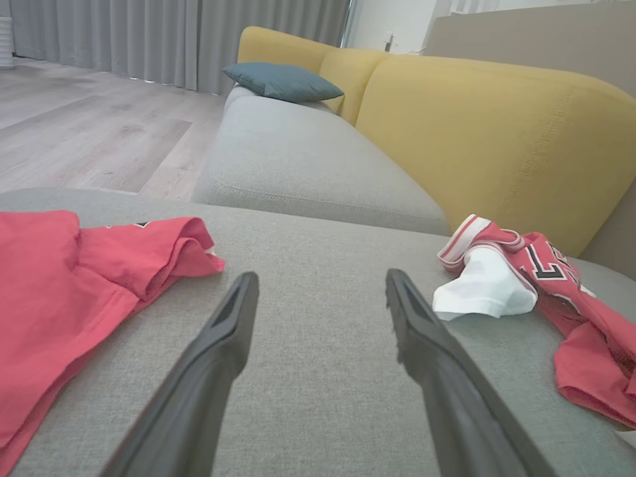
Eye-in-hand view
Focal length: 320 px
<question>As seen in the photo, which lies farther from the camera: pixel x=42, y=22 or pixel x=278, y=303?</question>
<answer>pixel x=42, y=22</answer>
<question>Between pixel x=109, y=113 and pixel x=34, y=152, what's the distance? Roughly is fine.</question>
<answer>about 824 millimetres</answer>
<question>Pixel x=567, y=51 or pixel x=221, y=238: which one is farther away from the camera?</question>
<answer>pixel x=567, y=51</answer>
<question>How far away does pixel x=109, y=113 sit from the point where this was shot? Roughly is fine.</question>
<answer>about 1998 millimetres</answer>
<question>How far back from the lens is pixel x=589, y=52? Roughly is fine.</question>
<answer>about 843 millimetres</answer>
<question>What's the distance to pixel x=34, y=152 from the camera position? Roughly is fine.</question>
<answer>about 1300 millimetres</answer>
